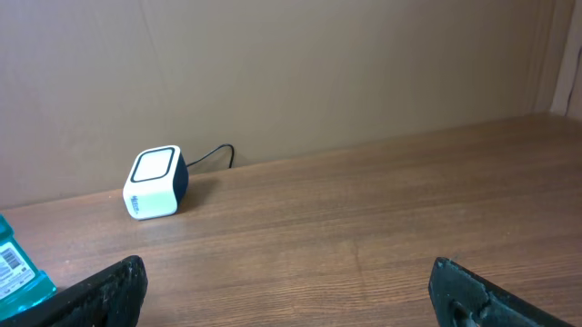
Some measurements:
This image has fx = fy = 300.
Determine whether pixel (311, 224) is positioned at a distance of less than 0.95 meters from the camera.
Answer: yep
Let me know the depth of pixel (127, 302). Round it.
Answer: about 0.08 meters
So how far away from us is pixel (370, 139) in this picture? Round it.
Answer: about 0.63 meters
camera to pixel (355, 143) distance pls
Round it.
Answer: about 0.64 meters
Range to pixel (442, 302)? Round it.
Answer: about 0.09 meters
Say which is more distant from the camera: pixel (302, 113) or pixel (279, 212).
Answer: pixel (302, 113)
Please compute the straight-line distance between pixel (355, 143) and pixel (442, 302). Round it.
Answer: about 0.56 meters
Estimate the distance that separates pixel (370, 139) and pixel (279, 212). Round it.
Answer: about 0.29 meters
